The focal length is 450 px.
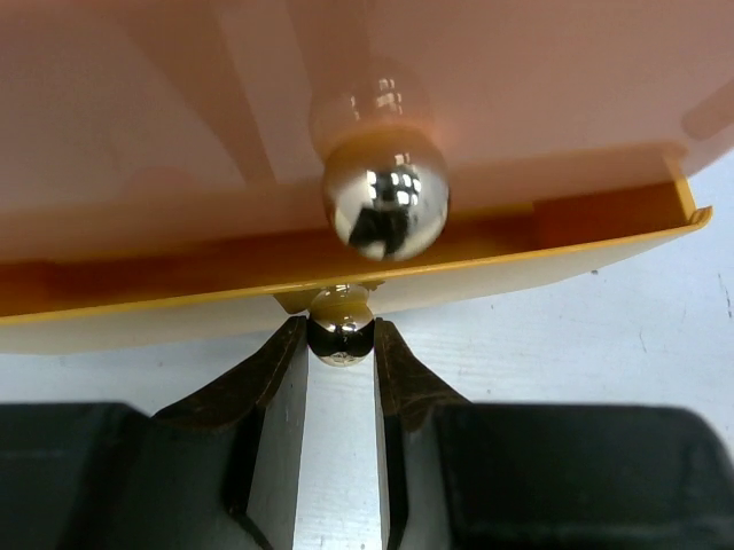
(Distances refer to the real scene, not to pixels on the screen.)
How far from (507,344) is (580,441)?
0.914ft

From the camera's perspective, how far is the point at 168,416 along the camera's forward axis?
3.00 inches

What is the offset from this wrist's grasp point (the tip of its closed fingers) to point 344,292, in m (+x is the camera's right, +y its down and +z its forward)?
(0.001, -0.013, -0.007)

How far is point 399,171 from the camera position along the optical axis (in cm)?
7.7

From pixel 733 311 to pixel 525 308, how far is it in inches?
6.59

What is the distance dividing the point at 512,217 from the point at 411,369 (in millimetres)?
129

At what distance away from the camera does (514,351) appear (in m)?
0.296

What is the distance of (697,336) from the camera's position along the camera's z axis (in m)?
0.321

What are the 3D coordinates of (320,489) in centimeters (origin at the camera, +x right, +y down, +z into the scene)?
(-2.2, 12.2, 26.0)

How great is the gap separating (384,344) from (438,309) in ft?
0.592

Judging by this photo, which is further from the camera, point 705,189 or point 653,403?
point 705,189

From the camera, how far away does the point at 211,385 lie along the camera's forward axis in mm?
91

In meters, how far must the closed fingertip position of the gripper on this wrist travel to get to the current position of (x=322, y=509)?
0.160

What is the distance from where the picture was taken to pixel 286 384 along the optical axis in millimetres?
97

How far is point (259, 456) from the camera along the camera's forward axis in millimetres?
74

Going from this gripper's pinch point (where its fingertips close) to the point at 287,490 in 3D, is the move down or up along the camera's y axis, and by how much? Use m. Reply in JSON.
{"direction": "down", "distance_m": 0.031}

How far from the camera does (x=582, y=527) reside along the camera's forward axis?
0.029 metres

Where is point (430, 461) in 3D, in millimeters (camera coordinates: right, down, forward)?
(7, 18, 46)

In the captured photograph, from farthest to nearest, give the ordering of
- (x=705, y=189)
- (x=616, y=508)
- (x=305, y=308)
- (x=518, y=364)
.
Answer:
(x=705, y=189) > (x=518, y=364) > (x=305, y=308) > (x=616, y=508)

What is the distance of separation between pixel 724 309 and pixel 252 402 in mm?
382

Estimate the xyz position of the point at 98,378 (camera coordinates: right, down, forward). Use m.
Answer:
(-0.147, 0.056, 0.252)

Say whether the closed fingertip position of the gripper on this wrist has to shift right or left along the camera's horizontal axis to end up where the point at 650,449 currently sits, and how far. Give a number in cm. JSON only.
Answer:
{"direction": "right", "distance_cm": 2.6}

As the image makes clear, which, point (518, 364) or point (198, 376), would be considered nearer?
point (198, 376)

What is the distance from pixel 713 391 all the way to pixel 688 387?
20mm

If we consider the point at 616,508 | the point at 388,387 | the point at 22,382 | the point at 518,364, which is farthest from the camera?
the point at 518,364

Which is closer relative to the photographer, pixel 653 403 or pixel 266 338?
pixel 266 338

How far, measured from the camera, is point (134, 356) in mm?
258
